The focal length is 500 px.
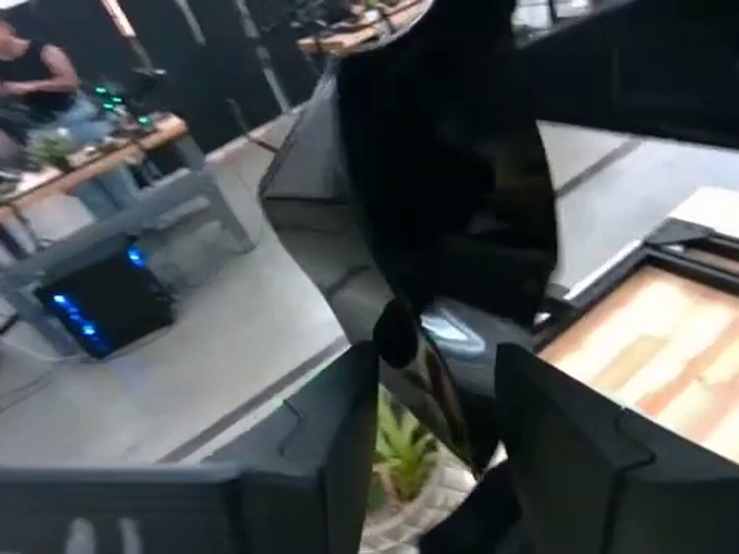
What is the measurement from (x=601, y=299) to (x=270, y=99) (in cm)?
490.5

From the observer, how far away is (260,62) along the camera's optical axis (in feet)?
15.82

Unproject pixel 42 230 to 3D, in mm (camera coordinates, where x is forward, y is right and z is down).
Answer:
(2894, -1830, -263)

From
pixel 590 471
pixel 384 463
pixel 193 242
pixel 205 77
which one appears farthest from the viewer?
pixel 205 77

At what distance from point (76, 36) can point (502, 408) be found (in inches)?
193.30

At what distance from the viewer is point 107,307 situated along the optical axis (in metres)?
2.61

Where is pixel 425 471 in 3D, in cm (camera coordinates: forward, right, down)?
(34.1, 3.9, 13.5)

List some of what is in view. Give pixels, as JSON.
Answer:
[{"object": "dark plate", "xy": [442, 183]}]

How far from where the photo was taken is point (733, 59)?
0.333 feet

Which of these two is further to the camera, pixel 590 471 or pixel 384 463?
pixel 384 463

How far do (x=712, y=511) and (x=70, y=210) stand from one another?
3.39 m

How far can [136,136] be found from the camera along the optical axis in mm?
2662

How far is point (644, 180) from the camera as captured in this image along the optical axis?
2299 mm

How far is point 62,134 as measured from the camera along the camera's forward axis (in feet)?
8.43

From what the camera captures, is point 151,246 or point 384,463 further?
point 151,246

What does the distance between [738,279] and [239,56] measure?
16.204ft

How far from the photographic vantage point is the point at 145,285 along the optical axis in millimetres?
2623

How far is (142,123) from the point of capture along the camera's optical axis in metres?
2.81
